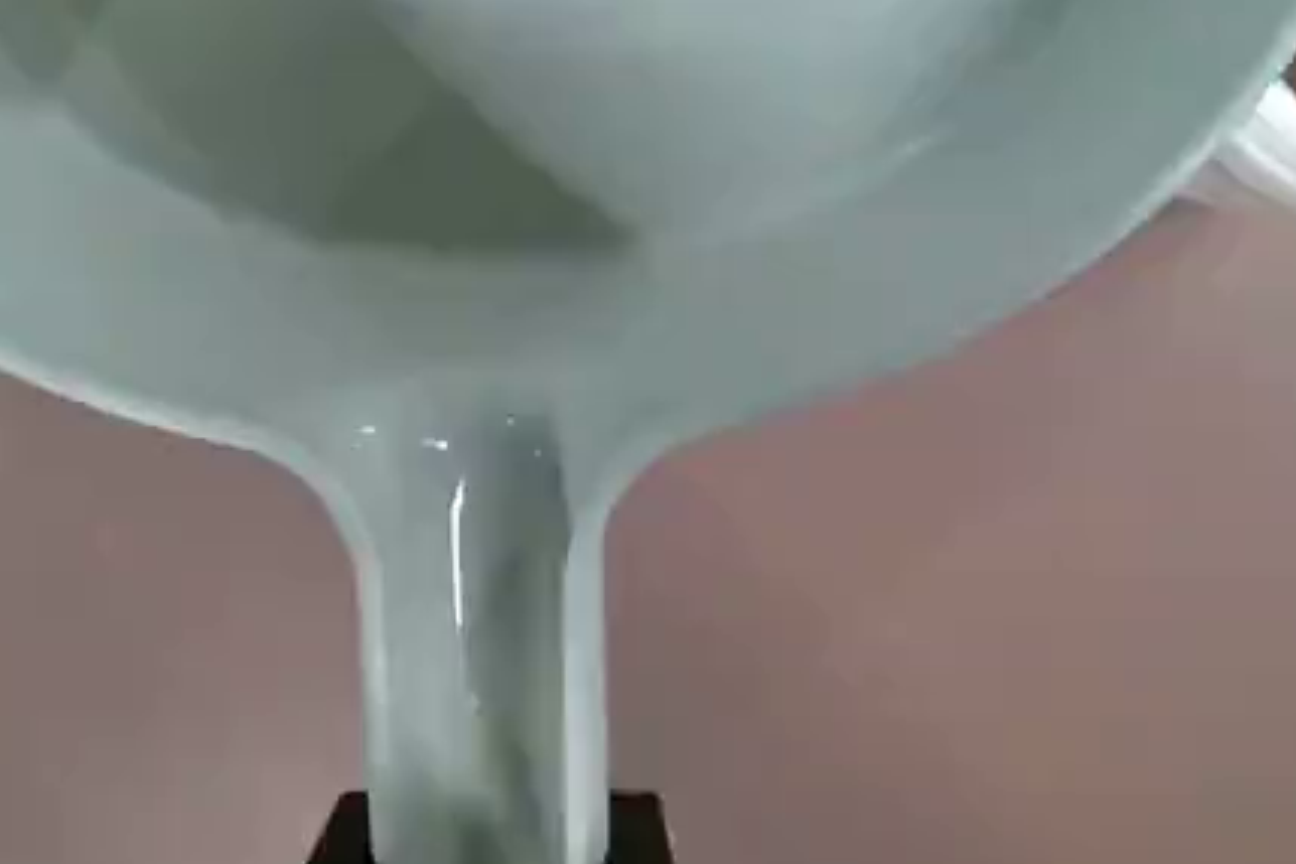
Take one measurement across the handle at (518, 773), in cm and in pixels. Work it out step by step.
Physical size ≈ 2.8 cm
Opposite edges: (368, 786), (606, 767)
Size in the image = √((606 - 368)² + (786 - 767)²) = 239 px
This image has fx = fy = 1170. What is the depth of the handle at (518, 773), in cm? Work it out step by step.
Depth = focal length · physical size / size in the image = 1170 · 2.8 / 239 = 13.7 cm
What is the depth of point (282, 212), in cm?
17.8
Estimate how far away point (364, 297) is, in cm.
17.0
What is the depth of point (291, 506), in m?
0.482
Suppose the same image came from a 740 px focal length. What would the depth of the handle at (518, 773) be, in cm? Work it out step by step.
Depth = focal length · physical size / size in the image = 740 · 2.8 / 239 = 8.7 cm
